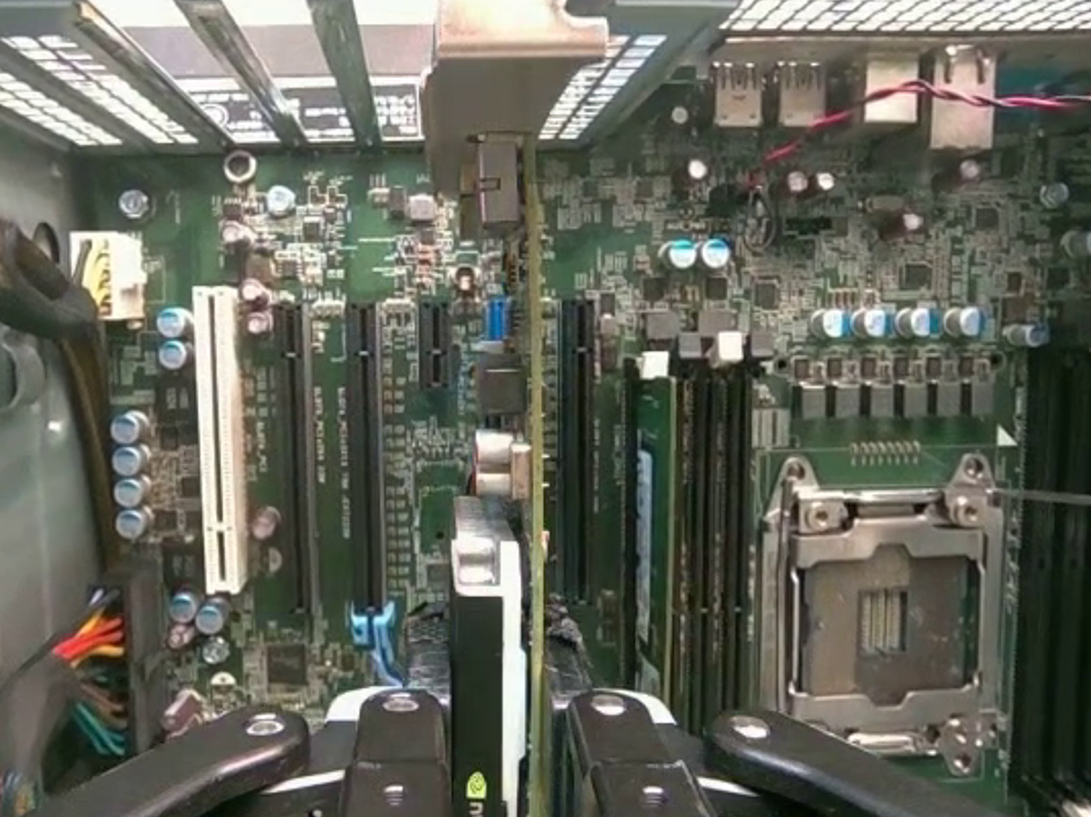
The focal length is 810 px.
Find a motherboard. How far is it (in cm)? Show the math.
Position in the image: (789, 344)
Opposite edges: (108, 354), (1021, 460)
Span in pixels = √((1021 − 108)² + (460 − 354)²) = 919 px
Actual span ≈ 27.6 cm
Distance = focal length × actual span / span in pixels = 810 × 27.6 / 919 = 24.3 cm
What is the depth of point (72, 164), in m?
0.22
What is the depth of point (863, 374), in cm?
24.0
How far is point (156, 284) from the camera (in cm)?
23.1
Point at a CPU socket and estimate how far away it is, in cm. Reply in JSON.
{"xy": [881, 579], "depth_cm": 24.4}
